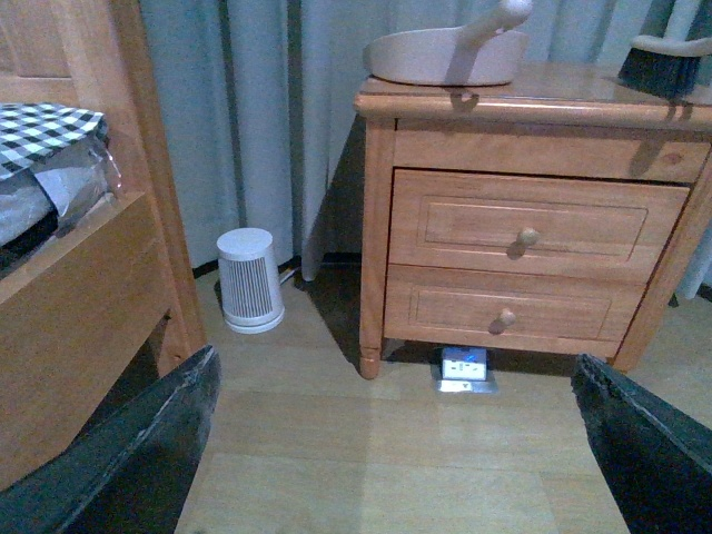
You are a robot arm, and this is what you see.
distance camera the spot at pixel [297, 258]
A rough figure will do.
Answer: The spot at pixel [297, 258] sits about 1111 millimeters away.
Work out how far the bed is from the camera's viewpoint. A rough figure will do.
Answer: Estimated at 409 millimeters.
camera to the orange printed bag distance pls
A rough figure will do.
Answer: I can't answer that: there isn't an orange printed bag in the photo.
